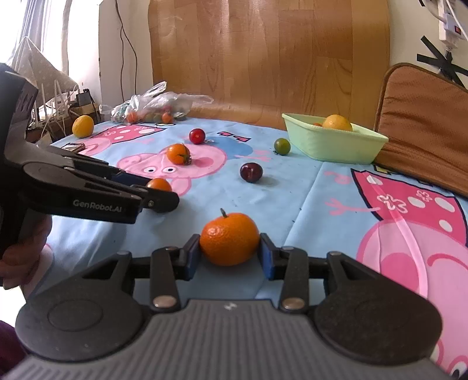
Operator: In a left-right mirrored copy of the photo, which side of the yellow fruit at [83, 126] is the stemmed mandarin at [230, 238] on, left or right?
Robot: Left
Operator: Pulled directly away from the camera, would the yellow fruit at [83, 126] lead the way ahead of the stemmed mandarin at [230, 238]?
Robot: Yes
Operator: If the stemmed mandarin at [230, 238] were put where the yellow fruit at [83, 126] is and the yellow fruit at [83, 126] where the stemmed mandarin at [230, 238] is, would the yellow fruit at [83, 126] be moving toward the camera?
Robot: Yes
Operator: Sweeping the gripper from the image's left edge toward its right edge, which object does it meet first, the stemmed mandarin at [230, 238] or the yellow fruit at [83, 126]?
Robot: The yellow fruit
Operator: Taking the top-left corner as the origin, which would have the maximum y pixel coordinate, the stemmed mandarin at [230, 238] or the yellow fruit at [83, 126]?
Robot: The stemmed mandarin
